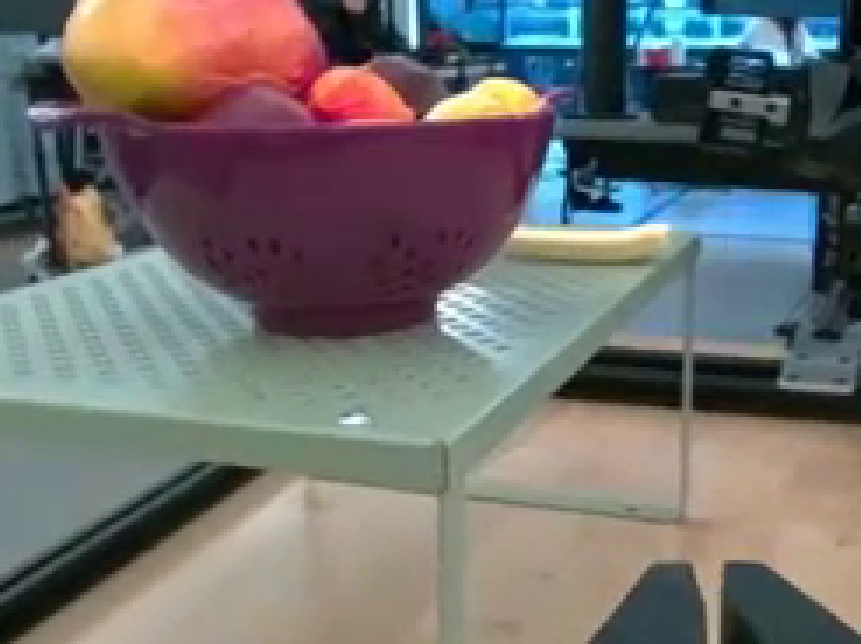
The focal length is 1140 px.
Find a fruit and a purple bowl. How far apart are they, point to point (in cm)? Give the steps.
Fruit: pixel (176, 40), depth ≈ 34.4 cm
Purple bowl: pixel (330, 218), depth ≈ 32.9 cm
Gap across the image ≈ 7.7 cm
Depth gap = 34.4 − 32.9 = 1.5 cm
Total distance = √(gap across the image² + depth gap²) = √(7.7² + 1.5²) = 7.8 cm
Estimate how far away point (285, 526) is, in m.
0.586
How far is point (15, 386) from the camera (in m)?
0.324
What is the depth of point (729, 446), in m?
0.711
